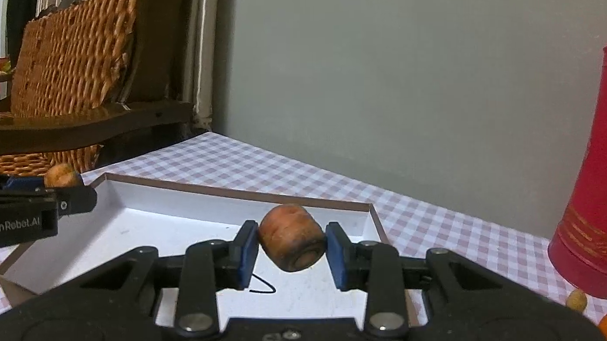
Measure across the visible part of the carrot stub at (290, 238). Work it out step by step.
Real size: about 2.6 cm
Edge pixels: (268, 257), (314, 219)
Size in the image = sqrt((314 - 268)^2 + (257 - 219)^2) = 60 px
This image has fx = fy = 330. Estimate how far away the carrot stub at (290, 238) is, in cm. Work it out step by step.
Depth = focal length * real size / size in the image = 330 * 2.6 / 60 = 14.3 cm
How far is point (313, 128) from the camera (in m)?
0.610
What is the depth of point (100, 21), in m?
0.660
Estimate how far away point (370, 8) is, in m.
0.496
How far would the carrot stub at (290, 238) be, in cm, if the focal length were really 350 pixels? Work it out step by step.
Depth = focal length * real size / size in the image = 350 * 2.6 / 60 = 15.2 cm
